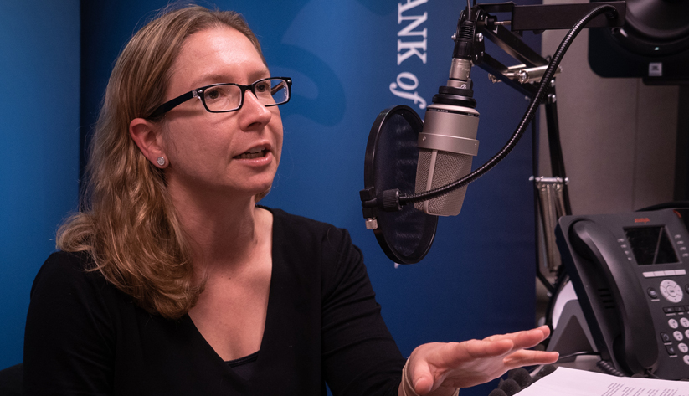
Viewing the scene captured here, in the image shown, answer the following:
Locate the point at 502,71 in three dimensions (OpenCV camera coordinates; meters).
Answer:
(0.24, -0.19, 0.81)

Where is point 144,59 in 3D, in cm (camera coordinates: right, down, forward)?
(-38, -26, 100)

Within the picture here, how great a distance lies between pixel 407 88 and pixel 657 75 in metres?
0.79

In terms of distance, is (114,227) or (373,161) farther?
(114,227)

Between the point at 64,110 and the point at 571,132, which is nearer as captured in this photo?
the point at 64,110

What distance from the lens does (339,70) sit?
159cm

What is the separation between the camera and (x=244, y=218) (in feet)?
3.63

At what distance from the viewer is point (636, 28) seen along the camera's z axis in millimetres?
1523

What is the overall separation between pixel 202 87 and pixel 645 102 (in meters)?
1.86

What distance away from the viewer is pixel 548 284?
198cm

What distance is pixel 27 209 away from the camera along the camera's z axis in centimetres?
153

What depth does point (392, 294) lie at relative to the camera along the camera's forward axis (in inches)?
66.7

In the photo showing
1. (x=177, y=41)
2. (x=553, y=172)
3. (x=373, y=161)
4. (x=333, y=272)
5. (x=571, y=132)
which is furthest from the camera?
(x=571, y=132)

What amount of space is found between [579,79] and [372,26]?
1023 millimetres

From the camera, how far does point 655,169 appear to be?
210cm

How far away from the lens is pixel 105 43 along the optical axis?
5.46ft

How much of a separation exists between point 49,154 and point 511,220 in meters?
1.51

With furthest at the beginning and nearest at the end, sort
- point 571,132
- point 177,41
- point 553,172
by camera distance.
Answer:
point 571,132 > point 553,172 > point 177,41

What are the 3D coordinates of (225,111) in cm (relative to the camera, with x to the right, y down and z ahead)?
(-21, -15, 92)

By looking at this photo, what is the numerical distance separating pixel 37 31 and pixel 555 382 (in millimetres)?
1607

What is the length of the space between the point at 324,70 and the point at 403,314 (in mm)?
805

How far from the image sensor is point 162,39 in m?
0.99

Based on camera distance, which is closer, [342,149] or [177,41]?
[177,41]
